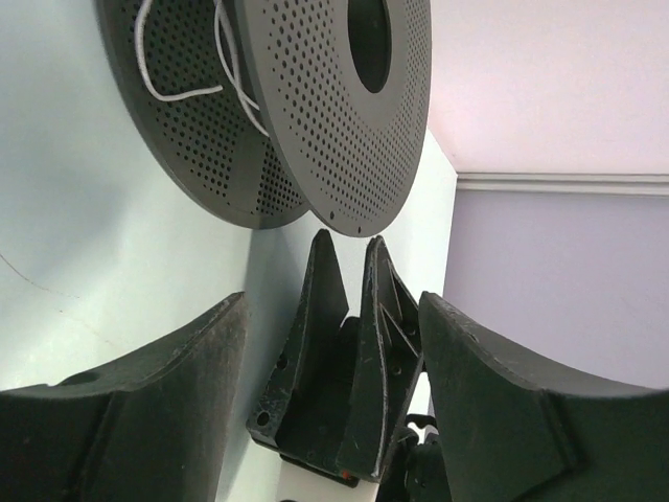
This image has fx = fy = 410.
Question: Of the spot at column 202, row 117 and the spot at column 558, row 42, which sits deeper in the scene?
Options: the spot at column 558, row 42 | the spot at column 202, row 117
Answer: the spot at column 558, row 42

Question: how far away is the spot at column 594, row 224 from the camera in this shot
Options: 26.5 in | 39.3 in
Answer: 26.5 in

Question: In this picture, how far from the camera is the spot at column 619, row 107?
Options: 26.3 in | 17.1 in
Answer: 17.1 in

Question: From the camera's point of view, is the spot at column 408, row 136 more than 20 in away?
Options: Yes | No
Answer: No

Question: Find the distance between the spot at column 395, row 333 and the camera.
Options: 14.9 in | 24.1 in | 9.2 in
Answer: 9.2 in

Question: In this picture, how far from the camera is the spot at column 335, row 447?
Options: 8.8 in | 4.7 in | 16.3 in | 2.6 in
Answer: 8.8 in

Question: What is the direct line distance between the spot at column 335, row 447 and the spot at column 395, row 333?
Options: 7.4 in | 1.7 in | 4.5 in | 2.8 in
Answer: 2.8 in

